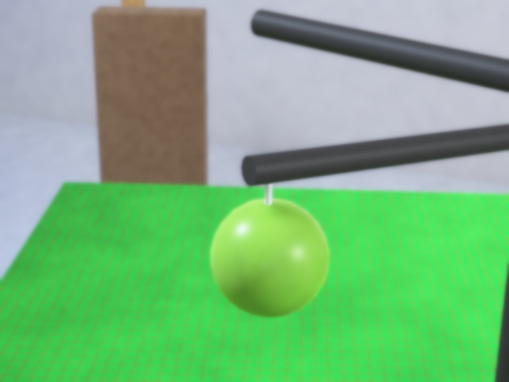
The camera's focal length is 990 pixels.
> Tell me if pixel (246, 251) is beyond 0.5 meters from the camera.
no
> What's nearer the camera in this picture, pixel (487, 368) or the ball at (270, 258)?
The ball at (270, 258), it seems.
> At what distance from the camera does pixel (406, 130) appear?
Maybe 3.561 meters.
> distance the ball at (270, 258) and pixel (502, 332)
Estimated: 0.150 meters.
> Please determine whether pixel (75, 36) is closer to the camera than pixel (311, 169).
no
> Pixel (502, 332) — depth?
Close to 0.437 meters.
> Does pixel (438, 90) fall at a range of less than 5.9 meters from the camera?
yes
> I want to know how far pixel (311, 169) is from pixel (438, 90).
My estimate is 3.198 meters.
